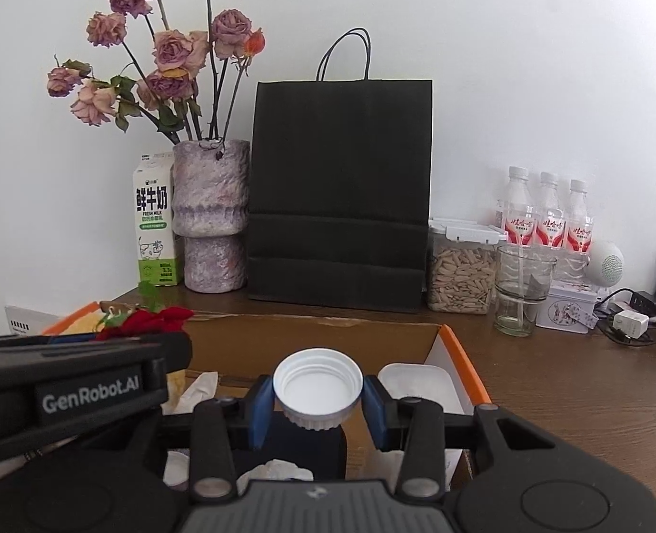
Would you say point [134, 403] or the black paper bag at [341, 194] is farther from the camera?
the black paper bag at [341, 194]
the brown bench at [579, 385] further from lens than the white tray at [417, 382]
yes
Are the camera and the white screw cap at [318, 387] separated by more than 300 millimeters?
no
What's the front-to-back distance from point [522, 260] to the milk carton at [154, 227], relative to the camera (millimetres)?
approximately 115 millimeters
depth of point [233, 256]
Answer in millimetres.
approximately 546 millimeters
Please tell me the depth of point [461, 276] as seen from the camera. Answer in millimetres.
approximately 471 millimeters
Any idea how far the white screw cap at [318, 387] is from the milk carton at [154, 227] (millimetres)?
approximately 517 millimeters
